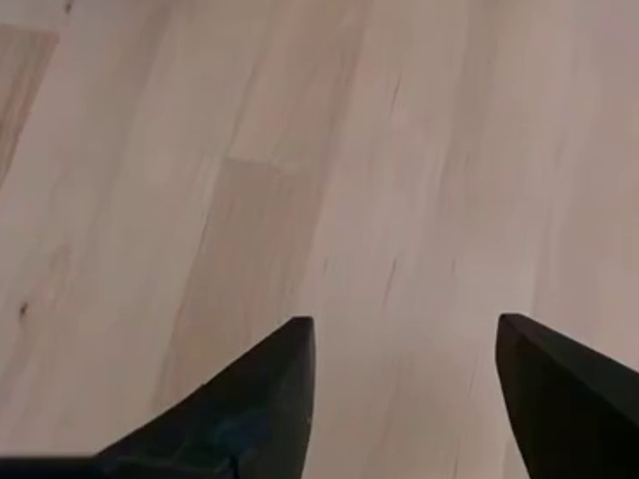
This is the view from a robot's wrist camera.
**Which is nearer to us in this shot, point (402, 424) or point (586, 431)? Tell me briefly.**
Point (586, 431) is closest.

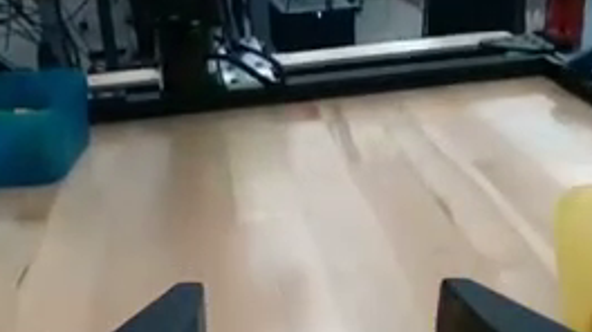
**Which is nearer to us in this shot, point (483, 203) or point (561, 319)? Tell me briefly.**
Point (561, 319) is closest.

